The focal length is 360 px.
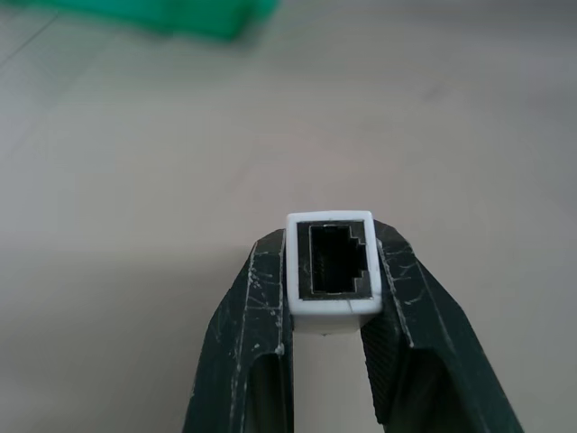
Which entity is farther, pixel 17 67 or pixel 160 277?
pixel 17 67

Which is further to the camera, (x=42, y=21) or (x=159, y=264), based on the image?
(x=42, y=21)

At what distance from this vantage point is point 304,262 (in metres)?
0.07

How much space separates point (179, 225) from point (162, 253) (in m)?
0.01

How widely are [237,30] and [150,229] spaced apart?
0.12 meters

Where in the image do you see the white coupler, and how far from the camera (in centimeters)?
(329, 269), 7.9 centimeters

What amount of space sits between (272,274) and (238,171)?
74mm

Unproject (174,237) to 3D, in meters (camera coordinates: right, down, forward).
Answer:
(-0.038, 0.007, 0.119)

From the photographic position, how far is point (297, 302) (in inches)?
2.69

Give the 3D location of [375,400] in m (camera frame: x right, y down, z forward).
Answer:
(0.017, 0.037, 0.071)

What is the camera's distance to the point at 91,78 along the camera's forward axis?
0.17 metres

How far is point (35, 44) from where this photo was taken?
18.0cm

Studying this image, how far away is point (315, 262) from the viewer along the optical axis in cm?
7.8

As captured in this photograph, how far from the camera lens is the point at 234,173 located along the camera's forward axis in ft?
0.45

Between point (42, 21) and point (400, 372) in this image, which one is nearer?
point (400, 372)

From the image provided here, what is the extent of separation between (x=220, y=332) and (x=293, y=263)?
0.02m

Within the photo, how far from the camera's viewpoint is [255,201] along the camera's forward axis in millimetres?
129

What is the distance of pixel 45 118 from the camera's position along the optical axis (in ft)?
0.50
